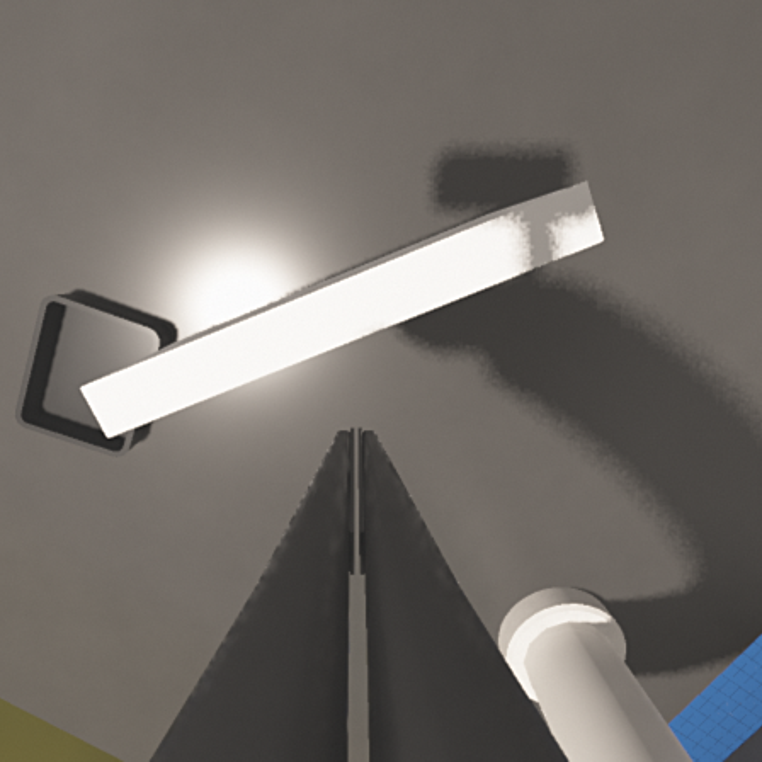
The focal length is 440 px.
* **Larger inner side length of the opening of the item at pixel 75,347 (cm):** 8 centimetres
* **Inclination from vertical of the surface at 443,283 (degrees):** 90°
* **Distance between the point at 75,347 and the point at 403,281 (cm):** 24 centimetres
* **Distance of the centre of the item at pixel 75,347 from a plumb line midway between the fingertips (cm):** 17 centimetres
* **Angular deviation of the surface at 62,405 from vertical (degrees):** 90°
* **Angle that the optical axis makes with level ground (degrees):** 74°
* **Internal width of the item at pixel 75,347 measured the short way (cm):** 7 centimetres
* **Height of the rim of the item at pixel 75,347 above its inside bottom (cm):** 2 centimetres
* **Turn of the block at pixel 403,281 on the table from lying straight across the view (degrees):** 21°
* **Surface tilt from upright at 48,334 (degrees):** 2°
